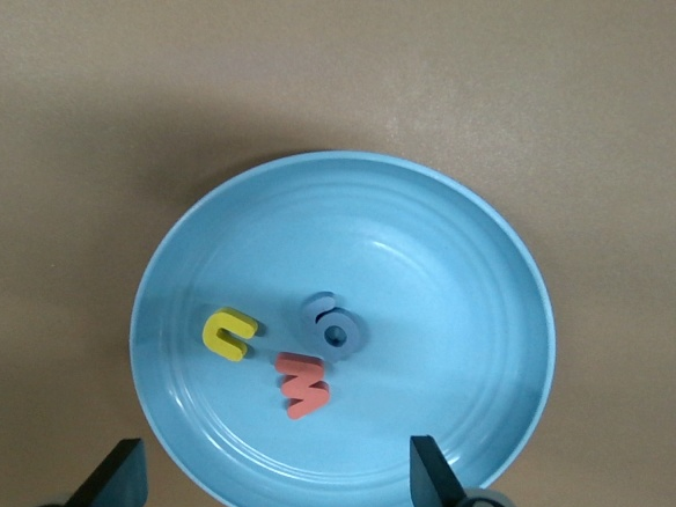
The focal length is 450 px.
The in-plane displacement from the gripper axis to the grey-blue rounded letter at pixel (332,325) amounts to 2 cm right and 3 cm up.
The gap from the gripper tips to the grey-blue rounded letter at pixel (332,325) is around 7 cm.
